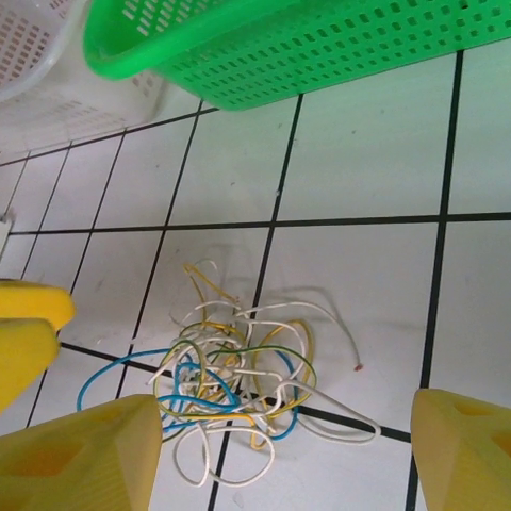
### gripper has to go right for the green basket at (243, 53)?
no

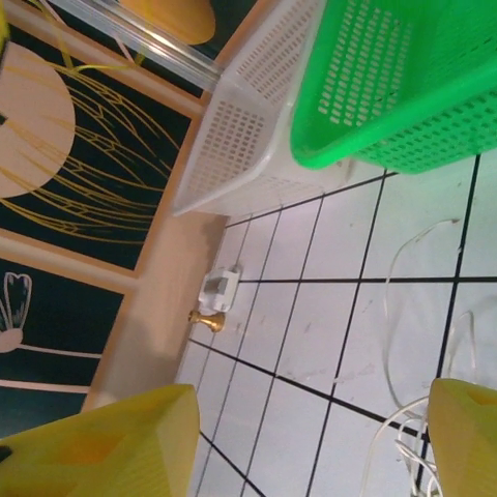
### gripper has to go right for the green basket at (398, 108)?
yes

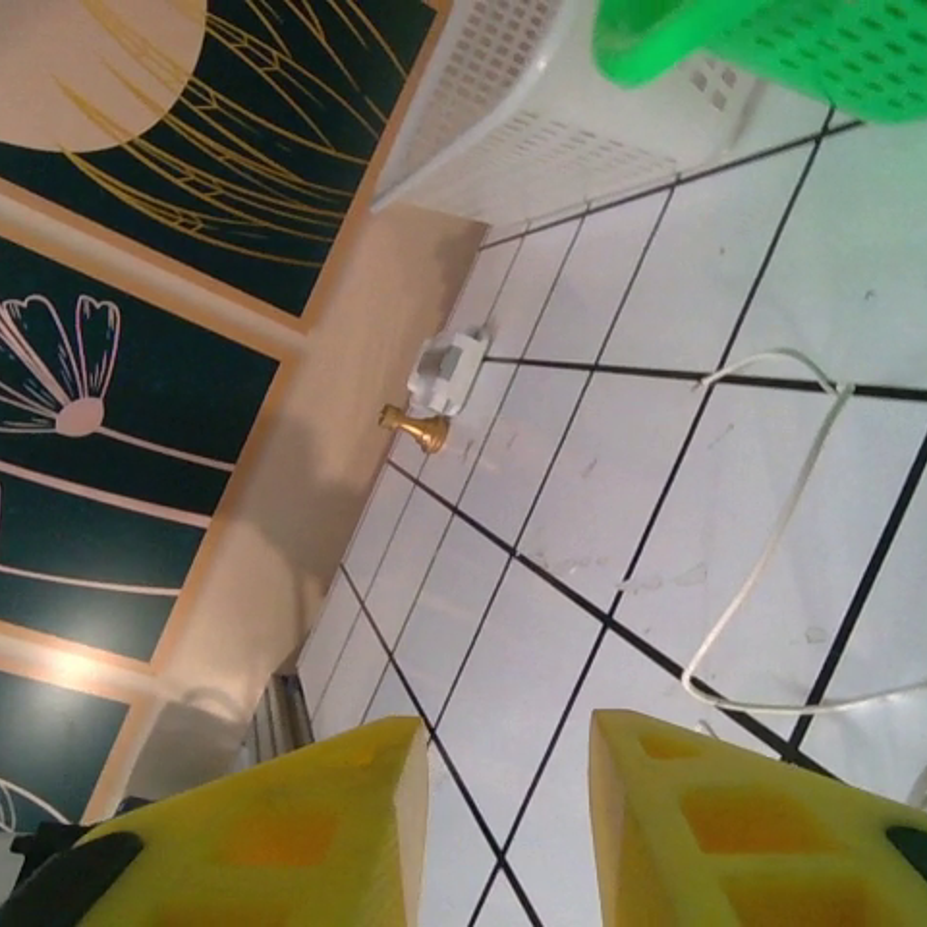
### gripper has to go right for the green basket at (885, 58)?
yes

